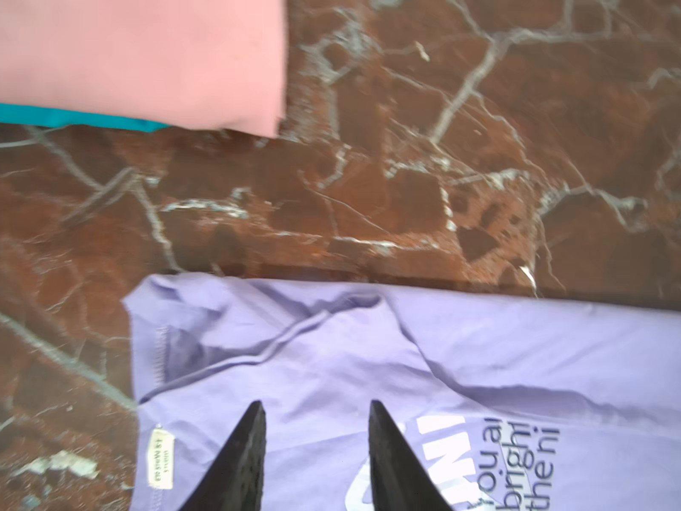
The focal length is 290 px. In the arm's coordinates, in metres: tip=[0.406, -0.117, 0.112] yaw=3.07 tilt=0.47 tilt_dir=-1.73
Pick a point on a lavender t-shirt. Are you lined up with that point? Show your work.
Lavender t-shirt: pixel (553, 405)
Going straight down, the gripper lands at: (306, 339)
Error right in the image ≈ 0.174 m
Error up in the image ≈ -0.048 m
Image right, in the arm's axes = (cos(yaw), sin(yaw)) = (cos(3.07), sin(3.07)) = (-0.997, 0.072)
Image up, in the arm's axes = (-sin(yaw), cos(yaw)) = (-0.072, -0.997)
Move = error right × image right + error up × image up = 0.174 × (-0.997, 0.072) + (-0.048) × (-0.072, -0.997) = (-0.170, 0.060) m
New position = tip + move = (0.406, -0.117) + (-0.170, 0.060) = (0.236, -0.057) m
Distance to move = √((-0.170)² + 0.060²) = 0.180 m
Lined up (within 0.02 m)? 0.180 ≥ 0.02, so no
